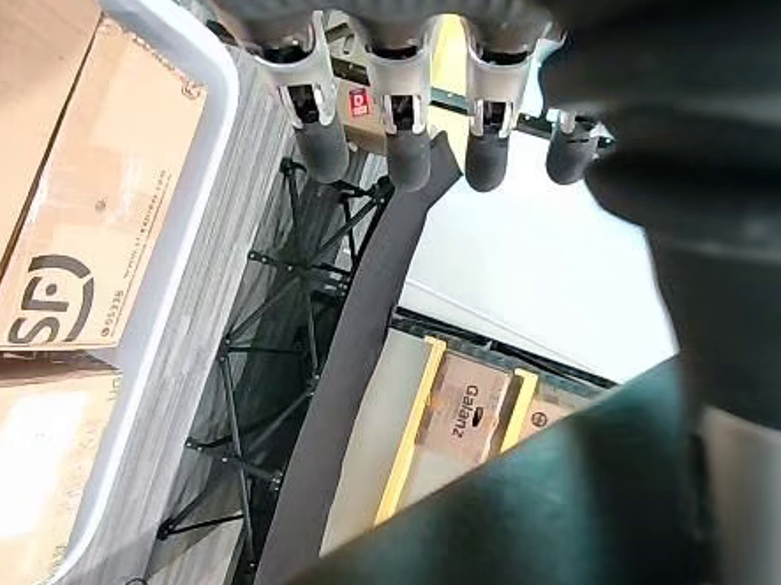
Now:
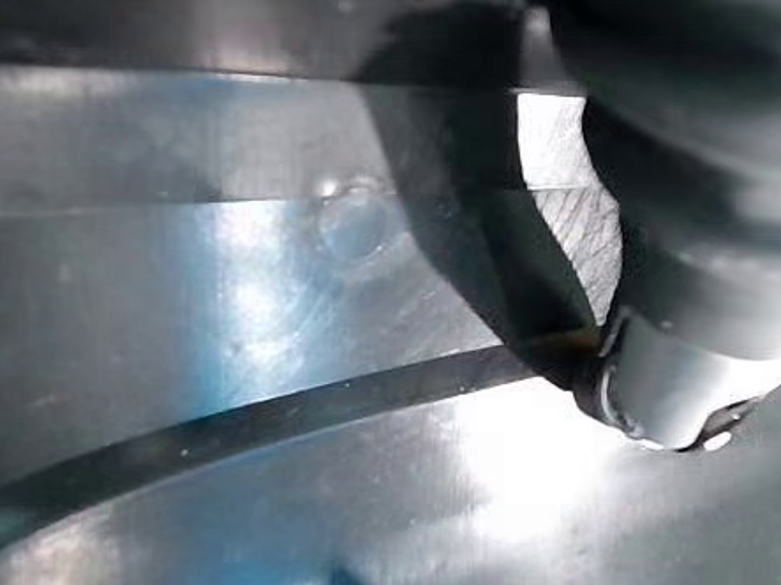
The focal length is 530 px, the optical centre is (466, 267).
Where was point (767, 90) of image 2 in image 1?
moved
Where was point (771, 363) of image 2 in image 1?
moved
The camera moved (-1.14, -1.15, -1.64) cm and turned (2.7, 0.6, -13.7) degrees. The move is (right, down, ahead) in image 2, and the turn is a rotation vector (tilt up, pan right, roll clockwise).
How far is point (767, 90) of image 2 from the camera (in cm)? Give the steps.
In image 1: it moved, so can't triangulate
Depth ≈ 5.3 cm
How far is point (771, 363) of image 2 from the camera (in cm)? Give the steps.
In image 1: it moved, so can't triangulate
Depth ≈ 7.5 cm
